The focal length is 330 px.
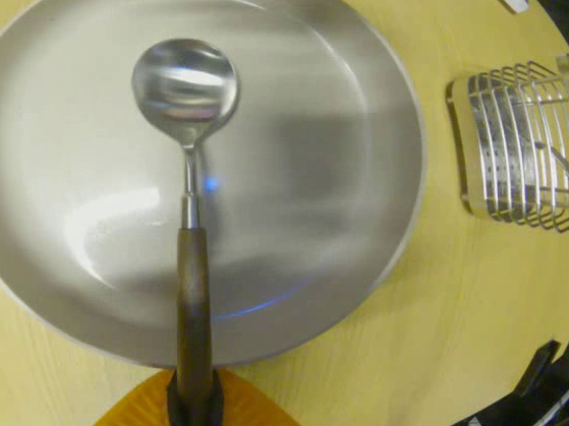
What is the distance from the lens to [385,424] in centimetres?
20.5

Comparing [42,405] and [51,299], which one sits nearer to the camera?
[51,299]

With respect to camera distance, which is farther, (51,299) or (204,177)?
(204,177)

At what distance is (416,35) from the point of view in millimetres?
203

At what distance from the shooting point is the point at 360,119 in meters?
0.172

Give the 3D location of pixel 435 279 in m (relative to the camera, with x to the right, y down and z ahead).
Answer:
(0.103, 0.047, 0.204)

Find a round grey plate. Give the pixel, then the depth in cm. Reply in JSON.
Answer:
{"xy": [30, 167], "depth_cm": 12.6}

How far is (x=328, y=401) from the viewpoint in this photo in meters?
0.187

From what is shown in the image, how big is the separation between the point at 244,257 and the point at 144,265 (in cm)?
4.9

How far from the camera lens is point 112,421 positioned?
0.074 m

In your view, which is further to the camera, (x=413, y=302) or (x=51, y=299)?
(x=413, y=302)

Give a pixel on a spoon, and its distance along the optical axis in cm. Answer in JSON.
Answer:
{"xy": [185, 88], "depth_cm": 14.0}

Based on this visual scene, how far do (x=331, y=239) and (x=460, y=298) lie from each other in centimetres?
12.9

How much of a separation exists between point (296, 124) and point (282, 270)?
0.084 meters

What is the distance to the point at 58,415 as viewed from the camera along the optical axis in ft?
0.450

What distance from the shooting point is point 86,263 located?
13.7 cm

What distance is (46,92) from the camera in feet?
0.416

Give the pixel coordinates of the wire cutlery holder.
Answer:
[518, 145]

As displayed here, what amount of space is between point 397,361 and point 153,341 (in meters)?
0.164

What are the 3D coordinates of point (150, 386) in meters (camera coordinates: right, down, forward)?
(-0.047, 0.075, 0.101)
